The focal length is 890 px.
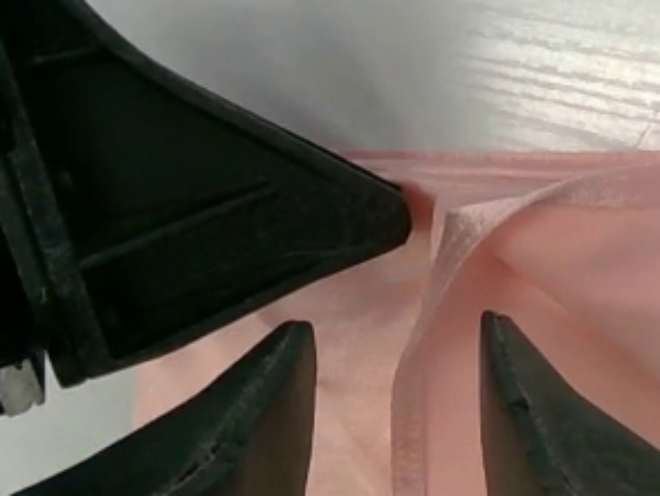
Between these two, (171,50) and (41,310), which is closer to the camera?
(41,310)

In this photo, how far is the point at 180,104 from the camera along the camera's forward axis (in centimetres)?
18.5

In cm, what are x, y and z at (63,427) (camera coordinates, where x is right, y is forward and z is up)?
(-8.8, 30.9, -6.0)

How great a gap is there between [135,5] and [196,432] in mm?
206

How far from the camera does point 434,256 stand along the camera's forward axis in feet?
0.748

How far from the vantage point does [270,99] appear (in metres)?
0.252

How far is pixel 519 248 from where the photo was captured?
21.5cm

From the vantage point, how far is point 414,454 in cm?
23.7

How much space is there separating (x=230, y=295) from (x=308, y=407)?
61mm

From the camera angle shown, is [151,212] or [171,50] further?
[171,50]

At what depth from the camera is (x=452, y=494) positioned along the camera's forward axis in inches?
9.15

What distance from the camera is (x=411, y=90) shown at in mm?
228

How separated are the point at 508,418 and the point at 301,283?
0.108 metres

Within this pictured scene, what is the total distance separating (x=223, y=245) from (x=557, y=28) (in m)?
0.093

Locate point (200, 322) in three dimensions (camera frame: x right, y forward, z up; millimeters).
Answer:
(-27, 191, -15)

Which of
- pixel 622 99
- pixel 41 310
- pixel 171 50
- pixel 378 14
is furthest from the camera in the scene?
pixel 171 50

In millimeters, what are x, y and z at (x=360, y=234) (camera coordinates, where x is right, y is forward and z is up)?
(7, 207, 3)

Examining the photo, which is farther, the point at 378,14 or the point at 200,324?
the point at 378,14

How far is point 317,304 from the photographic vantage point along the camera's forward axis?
24.9 centimetres

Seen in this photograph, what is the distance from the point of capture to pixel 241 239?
0.637ft

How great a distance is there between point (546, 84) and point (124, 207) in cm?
10.1

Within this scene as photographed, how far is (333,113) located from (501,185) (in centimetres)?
5.2

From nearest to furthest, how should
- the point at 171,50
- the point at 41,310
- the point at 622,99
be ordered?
the point at 41,310 → the point at 622,99 → the point at 171,50
